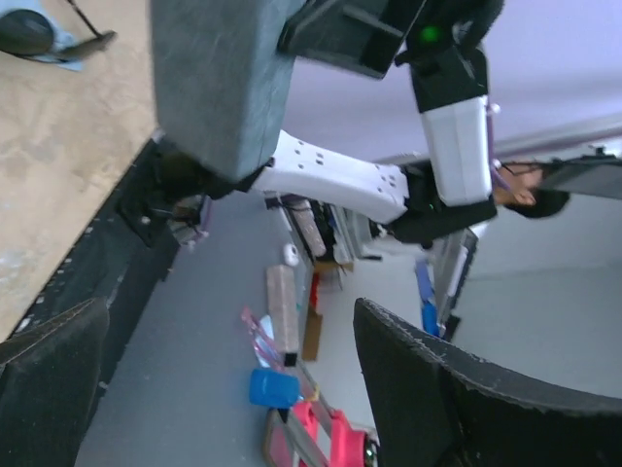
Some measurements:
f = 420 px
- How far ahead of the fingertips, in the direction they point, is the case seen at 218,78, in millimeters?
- 96 millimeters.
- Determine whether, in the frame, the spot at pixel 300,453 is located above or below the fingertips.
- Below.
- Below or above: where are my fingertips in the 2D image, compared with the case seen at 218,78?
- Below.
